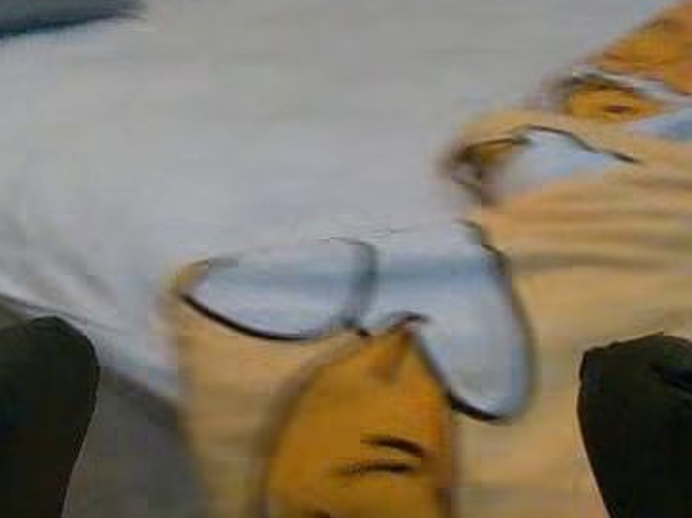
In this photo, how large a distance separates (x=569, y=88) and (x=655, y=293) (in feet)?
1.308

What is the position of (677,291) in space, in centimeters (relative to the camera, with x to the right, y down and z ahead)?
(17.9, 1.9, 43.8)

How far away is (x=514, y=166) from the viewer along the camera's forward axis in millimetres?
551

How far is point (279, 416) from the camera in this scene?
421mm

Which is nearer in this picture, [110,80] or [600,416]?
[600,416]

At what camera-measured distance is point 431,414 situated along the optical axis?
0.394 metres

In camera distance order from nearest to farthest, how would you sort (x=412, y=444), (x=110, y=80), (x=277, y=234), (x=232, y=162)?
1. (x=412, y=444)
2. (x=277, y=234)
3. (x=232, y=162)
4. (x=110, y=80)

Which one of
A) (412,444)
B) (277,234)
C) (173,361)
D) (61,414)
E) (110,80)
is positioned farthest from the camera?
(110,80)

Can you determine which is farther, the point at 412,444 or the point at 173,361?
the point at 173,361

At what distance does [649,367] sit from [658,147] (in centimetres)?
49.2

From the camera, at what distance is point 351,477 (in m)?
0.391

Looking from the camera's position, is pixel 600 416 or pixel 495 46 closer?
pixel 600 416

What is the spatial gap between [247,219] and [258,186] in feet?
0.169

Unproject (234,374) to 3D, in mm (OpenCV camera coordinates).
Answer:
(-65, 67, 439)

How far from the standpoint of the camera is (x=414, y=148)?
69.9 cm

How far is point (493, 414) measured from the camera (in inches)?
15.20

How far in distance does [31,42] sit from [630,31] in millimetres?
735

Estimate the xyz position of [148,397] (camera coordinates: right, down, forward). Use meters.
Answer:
(-0.128, 0.090, 0.489)

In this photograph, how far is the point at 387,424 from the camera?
15.67 inches

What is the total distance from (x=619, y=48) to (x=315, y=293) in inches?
23.90

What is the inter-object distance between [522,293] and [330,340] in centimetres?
10.9

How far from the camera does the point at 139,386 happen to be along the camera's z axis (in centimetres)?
49.1

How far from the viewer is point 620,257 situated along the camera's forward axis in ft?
1.490
